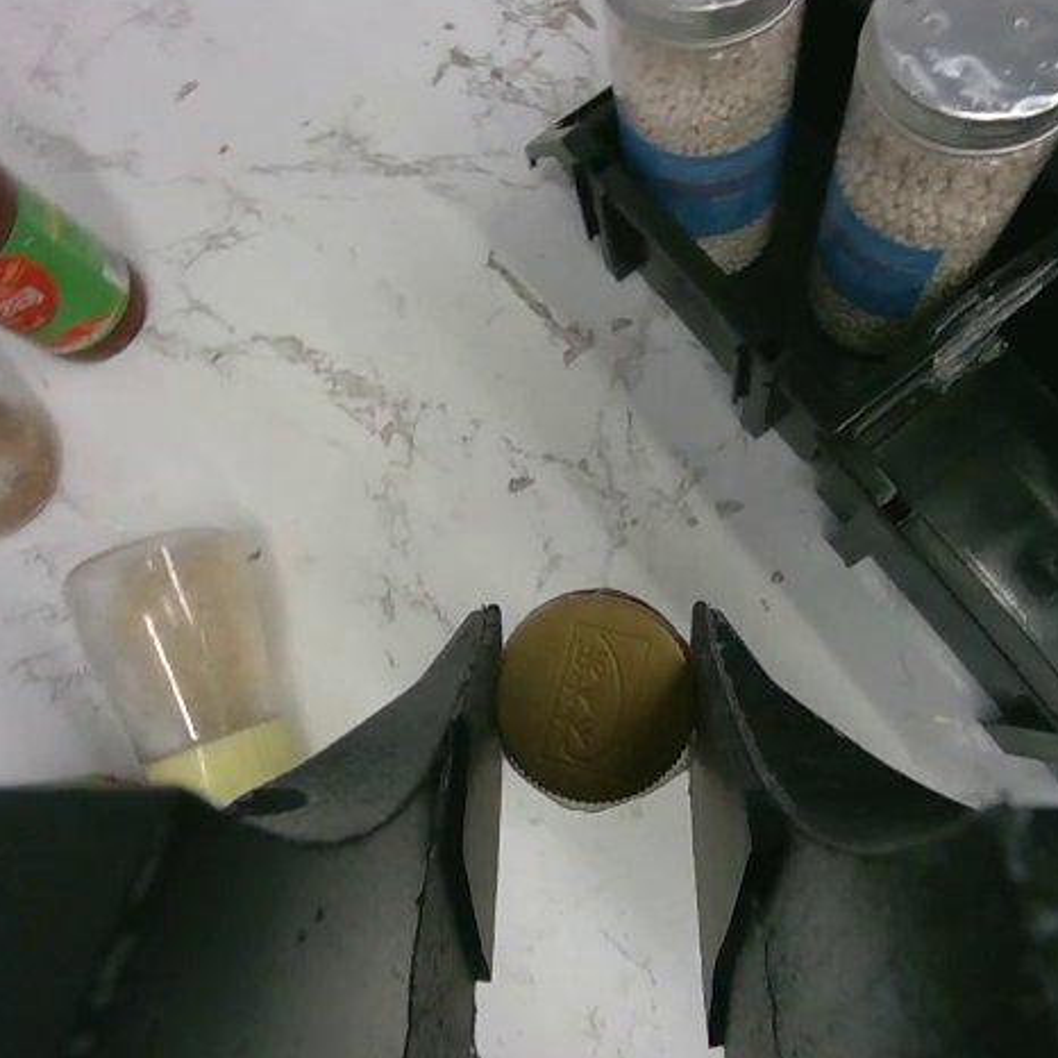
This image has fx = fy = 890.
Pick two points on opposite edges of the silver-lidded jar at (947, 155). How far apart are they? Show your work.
Real size ~ 5.4 cm
Edge pixels: (842, 133), (1035, 174)
Apparent size = sqrt((1035 - 842)**2 + (174 - 133)**2) = 197 px
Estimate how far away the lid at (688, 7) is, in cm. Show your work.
Real size ~ 4.8 cm
Edge pixels: (611, 7), (788, 7)
Apparent size = 788 - 611 = 177 px
Depth = focal length * real size / apparent size = 890 * 4.8 / 177 = 24.1 cm
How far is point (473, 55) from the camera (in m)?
0.405
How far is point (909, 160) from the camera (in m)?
0.236
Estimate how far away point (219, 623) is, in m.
0.324
